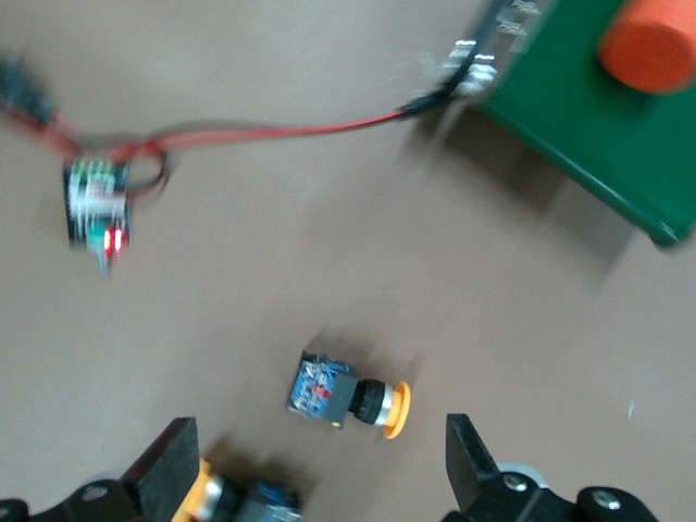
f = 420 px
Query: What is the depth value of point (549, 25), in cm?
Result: 22.7 cm.
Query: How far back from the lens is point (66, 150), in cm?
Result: 26.1 cm.
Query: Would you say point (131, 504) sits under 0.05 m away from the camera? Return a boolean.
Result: False
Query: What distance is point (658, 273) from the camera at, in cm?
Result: 32.8 cm.
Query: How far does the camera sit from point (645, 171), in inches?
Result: 9.6 in.
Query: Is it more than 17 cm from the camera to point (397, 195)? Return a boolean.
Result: True
